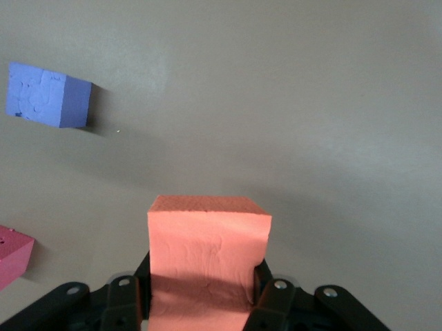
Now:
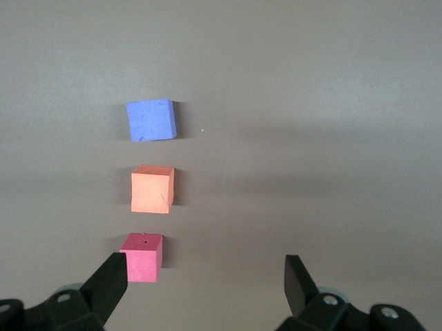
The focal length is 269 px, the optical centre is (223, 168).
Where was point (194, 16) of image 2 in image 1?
out of view
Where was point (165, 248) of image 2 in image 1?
[34, 256]
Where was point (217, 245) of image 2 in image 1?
[97, 274]
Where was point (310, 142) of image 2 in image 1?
[246, 191]
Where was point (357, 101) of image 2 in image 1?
[320, 162]
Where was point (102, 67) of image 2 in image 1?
[14, 10]
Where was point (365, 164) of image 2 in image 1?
[307, 241]
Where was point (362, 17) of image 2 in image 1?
[357, 61]
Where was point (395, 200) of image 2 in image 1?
hidden
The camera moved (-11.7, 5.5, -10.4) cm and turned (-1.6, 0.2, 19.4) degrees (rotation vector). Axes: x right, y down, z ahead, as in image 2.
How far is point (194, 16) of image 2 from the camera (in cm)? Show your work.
Match in image 1: out of view, so can't triangulate
Depth ≈ 42.0 cm
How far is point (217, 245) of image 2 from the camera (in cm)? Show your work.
Match in image 1: (97, 274)
Lens distortion: small
With the camera's turn undone = (97, 274) rotated by (1.6, -0.2, -19.4) degrees = (138, 301)
Parallax in x = 138 - 217 = -79 px
Pixels from centre = 138 - 223 = -85 px
Depth = (focal length × move right - pixels from centre × move ahead) / parallax = (269 × (-11.7) - (-85) × (-10.4)) / (-79) = (-3147.3 - 884) / (-79) = -4031.3 / (-79) = 51.0 cm
